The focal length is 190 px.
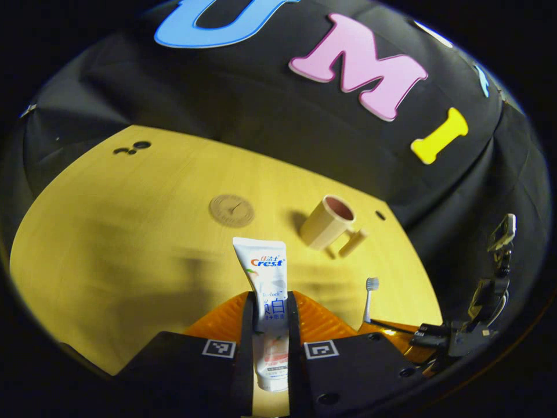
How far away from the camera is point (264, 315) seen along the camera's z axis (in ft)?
0.36

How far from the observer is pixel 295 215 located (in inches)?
17.61

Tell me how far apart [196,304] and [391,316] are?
0.43 meters

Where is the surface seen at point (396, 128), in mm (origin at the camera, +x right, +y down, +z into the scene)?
(382, -295, 458)

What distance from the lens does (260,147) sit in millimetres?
563

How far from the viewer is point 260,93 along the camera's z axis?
39.0cm

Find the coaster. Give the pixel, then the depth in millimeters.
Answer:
(232,211), 366 millimeters

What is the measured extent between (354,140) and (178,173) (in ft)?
1.68

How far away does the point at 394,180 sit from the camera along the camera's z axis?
0.66m

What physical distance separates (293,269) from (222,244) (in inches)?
5.34

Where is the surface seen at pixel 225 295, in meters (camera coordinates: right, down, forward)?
(-0.075, 0.140, 0.230)

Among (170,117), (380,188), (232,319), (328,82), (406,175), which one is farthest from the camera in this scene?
(380,188)

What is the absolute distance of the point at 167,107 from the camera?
0.39 m

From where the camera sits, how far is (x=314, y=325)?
0.288 ft

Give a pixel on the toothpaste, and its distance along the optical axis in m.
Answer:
[268,294], 0.121 m

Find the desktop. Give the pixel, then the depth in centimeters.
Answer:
[133,244], 21.6 centimeters

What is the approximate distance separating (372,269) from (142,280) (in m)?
0.49

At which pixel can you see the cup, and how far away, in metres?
(329, 222), 0.329 metres

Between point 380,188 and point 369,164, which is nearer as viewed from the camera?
point 369,164

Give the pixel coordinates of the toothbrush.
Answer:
(369, 299)

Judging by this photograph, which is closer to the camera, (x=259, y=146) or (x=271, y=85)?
(x=271, y=85)

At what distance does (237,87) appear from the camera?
36.8 centimetres
